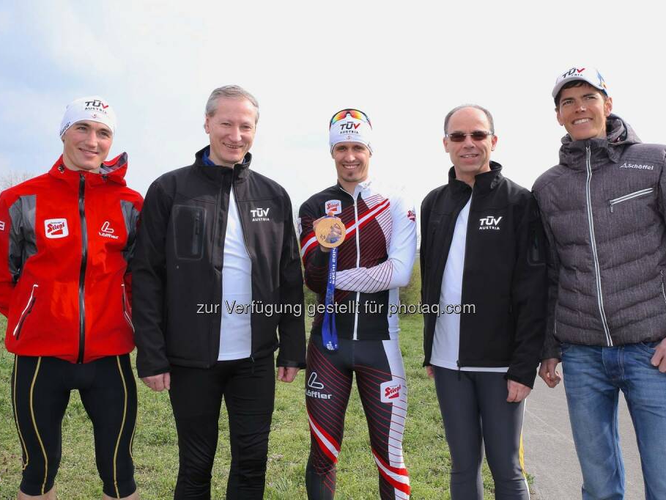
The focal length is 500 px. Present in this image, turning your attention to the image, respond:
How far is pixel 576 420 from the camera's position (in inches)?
107

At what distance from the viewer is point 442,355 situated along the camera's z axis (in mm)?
3007

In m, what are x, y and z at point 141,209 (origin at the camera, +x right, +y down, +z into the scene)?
(-1.16, -0.25, 3.08)

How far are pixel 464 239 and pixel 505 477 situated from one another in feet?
4.42

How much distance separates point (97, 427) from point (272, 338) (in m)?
1.08

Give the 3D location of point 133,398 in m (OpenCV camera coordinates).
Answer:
(-1.16, 0.86, 2.95)

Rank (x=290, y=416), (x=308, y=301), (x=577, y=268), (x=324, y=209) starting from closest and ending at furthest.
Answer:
(x=577, y=268)
(x=324, y=209)
(x=290, y=416)
(x=308, y=301)

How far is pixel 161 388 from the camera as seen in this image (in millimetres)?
2822

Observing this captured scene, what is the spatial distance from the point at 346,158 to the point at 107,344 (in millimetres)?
1861

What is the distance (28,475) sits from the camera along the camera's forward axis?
9.29 ft

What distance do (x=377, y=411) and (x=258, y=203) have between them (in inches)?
58.6

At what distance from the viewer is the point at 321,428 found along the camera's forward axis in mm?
3137

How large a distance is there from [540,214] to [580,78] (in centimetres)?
79

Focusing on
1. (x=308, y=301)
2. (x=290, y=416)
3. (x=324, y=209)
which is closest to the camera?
(x=324, y=209)

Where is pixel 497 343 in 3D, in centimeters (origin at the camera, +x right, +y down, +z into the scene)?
(94, 53, 286)

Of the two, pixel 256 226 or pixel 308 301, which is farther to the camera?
pixel 308 301

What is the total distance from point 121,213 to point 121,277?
385 millimetres

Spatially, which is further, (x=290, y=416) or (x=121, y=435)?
(x=290, y=416)

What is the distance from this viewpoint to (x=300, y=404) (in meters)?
6.75

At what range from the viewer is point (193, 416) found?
2897 mm

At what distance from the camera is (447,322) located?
301 cm

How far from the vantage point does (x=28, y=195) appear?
114 inches
